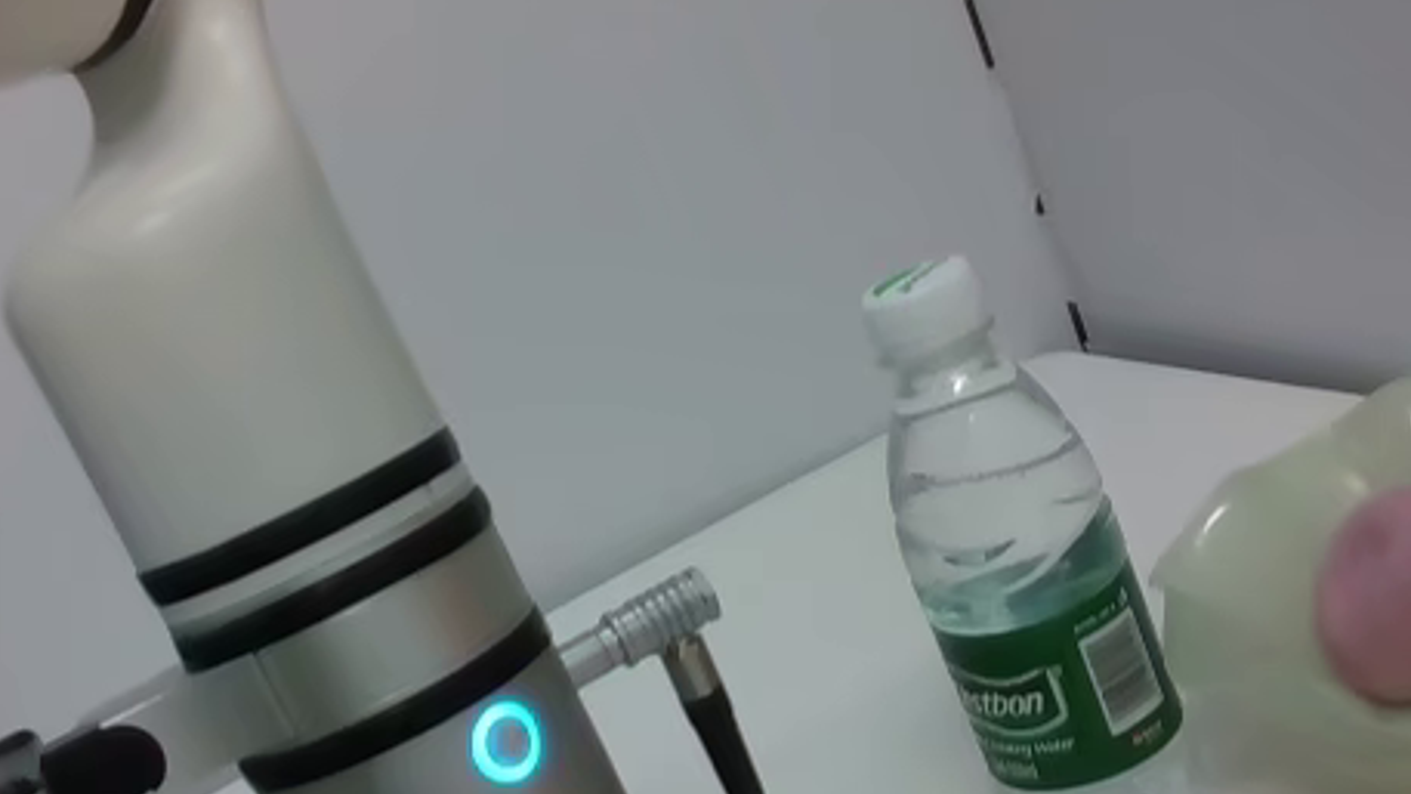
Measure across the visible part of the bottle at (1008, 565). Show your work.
Real span: about 5.7 cm
Endpoints: (920, 600), (1116, 525)
Apparent span = sqrt((1116 - 920)^2 + (600 - 525)^2) = 210 px
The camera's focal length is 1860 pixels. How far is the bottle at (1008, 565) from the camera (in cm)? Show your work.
Depth = focal length * real span / apparent span = 1860 * 5.7 / 210 = 50.5 cm
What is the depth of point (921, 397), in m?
0.510
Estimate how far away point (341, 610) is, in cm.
31.8
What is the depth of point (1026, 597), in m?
0.510
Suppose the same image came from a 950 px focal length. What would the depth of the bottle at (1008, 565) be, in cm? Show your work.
Depth = focal length * real span / apparent span = 950 * 5.7 / 210 = 25.8 cm
